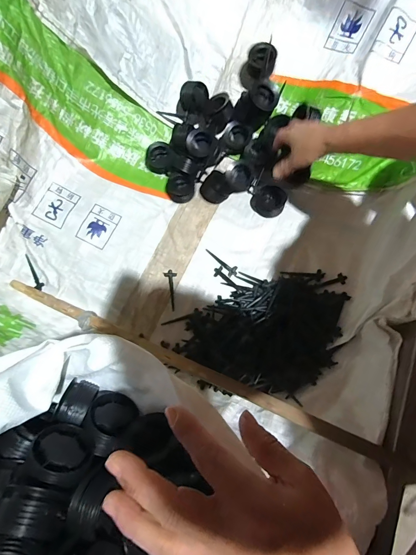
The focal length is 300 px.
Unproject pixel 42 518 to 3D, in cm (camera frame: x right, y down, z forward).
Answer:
(-13.8, 20.1, 25.1)

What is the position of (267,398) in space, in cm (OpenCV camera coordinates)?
(8.5, 17.2, 42.8)

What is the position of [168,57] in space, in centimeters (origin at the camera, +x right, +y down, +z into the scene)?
(-8.2, -44.9, 61.5)

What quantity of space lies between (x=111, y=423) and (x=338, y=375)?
36.0 cm

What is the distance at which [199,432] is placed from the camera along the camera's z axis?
193mm

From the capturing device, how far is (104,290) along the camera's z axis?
591 mm

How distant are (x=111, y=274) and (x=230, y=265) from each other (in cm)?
23.7

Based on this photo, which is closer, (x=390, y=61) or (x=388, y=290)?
(x=388, y=290)

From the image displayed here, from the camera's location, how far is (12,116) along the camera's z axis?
54.6 centimetres

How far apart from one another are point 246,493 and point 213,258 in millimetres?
461

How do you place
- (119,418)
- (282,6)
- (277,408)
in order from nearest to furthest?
(119,418)
(277,408)
(282,6)

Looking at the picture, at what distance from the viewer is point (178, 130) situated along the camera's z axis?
0.627 meters

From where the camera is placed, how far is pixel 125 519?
178mm

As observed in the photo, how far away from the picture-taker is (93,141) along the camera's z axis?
2.083 feet

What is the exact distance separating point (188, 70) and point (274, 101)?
7.85 inches

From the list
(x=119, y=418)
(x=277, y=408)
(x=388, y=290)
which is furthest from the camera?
(x=388, y=290)

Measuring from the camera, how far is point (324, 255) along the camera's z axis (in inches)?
23.00

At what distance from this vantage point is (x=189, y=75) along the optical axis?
63.2 centimetres

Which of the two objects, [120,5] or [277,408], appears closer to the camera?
[277,408]

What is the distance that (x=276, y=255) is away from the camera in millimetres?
597

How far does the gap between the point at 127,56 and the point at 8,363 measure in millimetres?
586

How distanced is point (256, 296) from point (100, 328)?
0.284 m

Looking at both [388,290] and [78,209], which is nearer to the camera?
[388,290]
